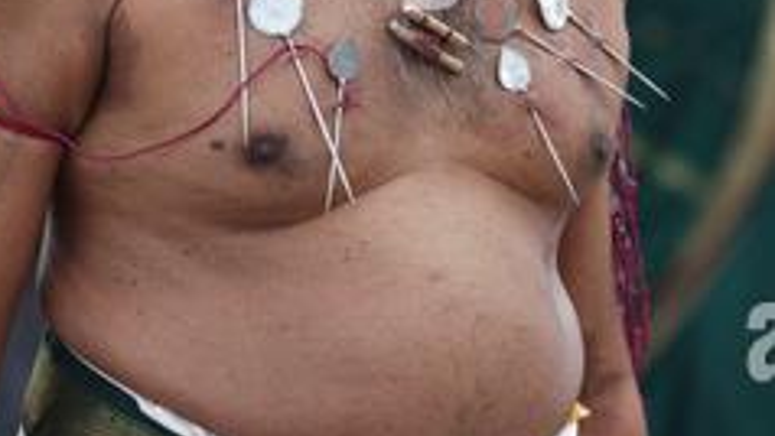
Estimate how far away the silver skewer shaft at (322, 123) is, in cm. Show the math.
Endpoints: (289, 38), (333, 208)
Physical span ≈ 14.0 cm
Span in pixels = sqrt((333 - 289)^2 + (208 - 38)^2) = 176 px
Focal length ≈ 5600 px
Depth = focal length * physical span / span in pixels = 5600 * 14.0 / 176 = 445.5 cm
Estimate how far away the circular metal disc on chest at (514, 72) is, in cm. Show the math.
Endpoints: (513, 46), (513, 94)
Physical span ≈ 4.0 cm
Span in pixels = 94 - 46 = 48 px
Depth = focal length * physical span / span in pixels = 5600 * 4.0 / 48 = 466.7 cm
